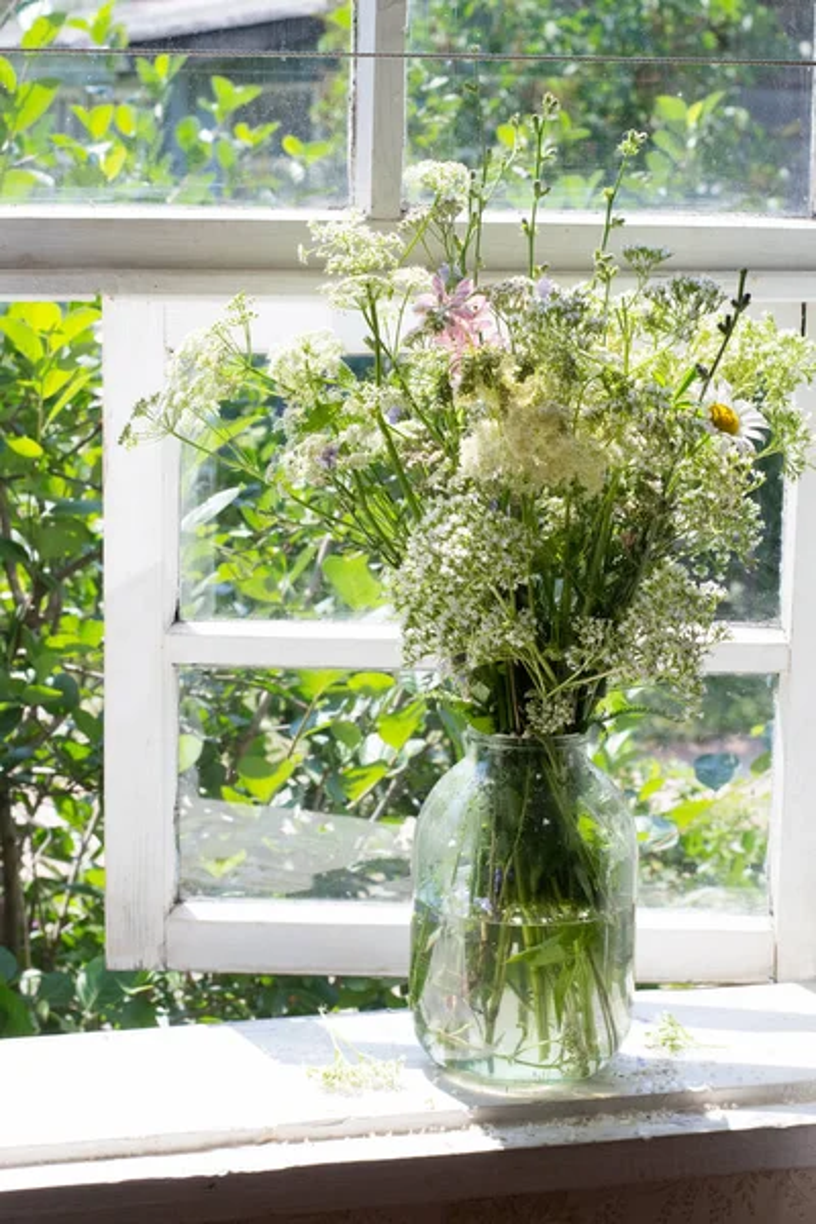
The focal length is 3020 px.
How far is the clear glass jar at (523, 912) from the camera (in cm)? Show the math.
Opposite edges: (530, 738), (521, 1086)
Physical span ≈ 23.5 cm
Span in pixels = √((530 − 521)² + (1086 − 738)²) = 348 px
Depth = focal length × physical span ÷ span in pixels = 3020 × 23.5 ÷ 348 = 203.9 cm
